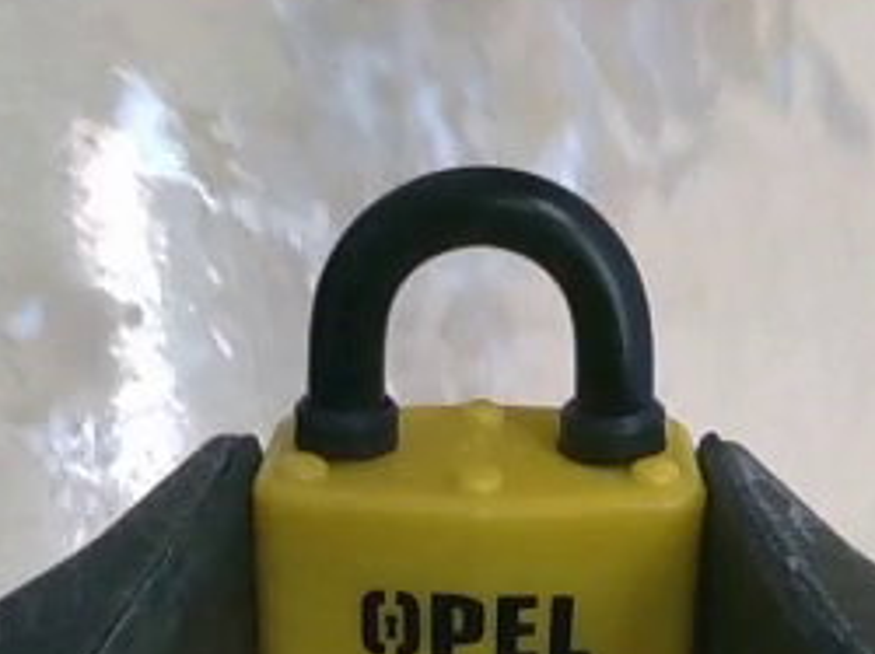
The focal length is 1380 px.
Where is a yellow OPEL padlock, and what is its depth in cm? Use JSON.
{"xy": [474, 564], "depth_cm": 12.7}
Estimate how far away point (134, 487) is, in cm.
30.2
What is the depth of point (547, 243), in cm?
12.9
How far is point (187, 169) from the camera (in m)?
0.30
